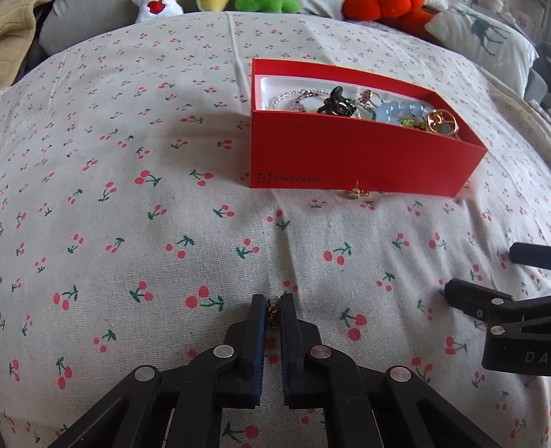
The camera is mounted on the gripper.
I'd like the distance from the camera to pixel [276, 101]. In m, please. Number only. 0.168
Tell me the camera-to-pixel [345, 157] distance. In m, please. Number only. 0.149
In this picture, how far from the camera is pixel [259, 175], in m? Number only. 0.158
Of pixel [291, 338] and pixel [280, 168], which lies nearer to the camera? pixel [291, 338]
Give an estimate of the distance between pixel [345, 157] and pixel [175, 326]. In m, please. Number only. 0.135
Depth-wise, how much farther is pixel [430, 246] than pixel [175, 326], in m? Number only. 0.042
